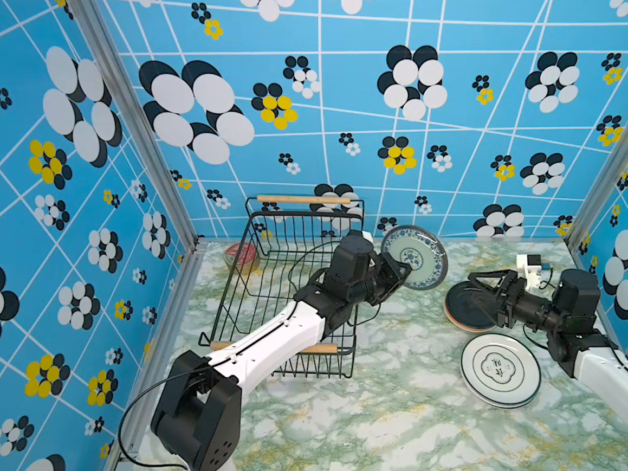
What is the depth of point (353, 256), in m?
0.628
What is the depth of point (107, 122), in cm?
88.9
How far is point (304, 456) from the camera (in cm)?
83.4
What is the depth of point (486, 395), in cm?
87.6
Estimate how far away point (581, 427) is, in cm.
87.1
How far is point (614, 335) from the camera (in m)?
1.065
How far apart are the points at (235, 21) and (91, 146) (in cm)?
39.5
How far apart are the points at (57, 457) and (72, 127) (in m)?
0.618
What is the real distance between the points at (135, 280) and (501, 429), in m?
0.928
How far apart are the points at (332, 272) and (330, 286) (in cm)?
2.6
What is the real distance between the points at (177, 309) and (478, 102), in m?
0.937
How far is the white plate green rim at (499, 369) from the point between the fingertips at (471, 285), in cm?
24.2
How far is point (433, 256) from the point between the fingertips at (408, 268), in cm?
6.8
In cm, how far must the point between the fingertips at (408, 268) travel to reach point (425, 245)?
6.9
